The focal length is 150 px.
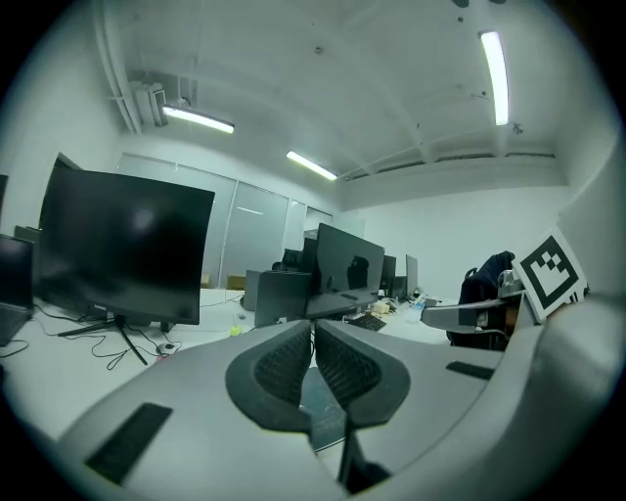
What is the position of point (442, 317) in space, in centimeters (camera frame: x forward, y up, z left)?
(14.4, -9.1, -16.7)

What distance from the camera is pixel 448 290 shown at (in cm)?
219.5

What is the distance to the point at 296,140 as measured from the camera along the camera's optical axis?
10.289 feet

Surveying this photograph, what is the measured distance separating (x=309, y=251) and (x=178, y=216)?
784mm

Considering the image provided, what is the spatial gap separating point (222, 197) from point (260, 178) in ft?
3.17

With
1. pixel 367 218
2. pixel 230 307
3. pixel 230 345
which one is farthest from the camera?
pixel 367 218

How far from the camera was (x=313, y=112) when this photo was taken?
2.28m

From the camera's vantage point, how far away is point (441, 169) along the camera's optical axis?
102.17 inches

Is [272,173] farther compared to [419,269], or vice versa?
[272,173]

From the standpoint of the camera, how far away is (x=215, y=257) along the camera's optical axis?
2611 millimetres

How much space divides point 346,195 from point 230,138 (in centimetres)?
366.7

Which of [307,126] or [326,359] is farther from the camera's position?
[307,126]

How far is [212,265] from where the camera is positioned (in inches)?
101.37

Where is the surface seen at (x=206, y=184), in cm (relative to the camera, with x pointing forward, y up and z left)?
(244.3, 123.9, 208.7)

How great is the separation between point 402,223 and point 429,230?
0.65 meters

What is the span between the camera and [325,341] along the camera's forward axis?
0.307 feet

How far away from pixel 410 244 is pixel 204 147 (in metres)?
4.86

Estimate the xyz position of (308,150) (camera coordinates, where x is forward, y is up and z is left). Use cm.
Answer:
(344.4, 251.2, 10.3)

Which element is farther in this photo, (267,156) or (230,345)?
(267,156)

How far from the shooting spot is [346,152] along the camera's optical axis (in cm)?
323.6

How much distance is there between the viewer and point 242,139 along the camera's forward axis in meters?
2.76

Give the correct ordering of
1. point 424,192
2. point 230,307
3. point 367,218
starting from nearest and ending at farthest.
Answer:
1. point 230,307
2. point 424,192
3. point 367,218

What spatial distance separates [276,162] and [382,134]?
8.327 feet
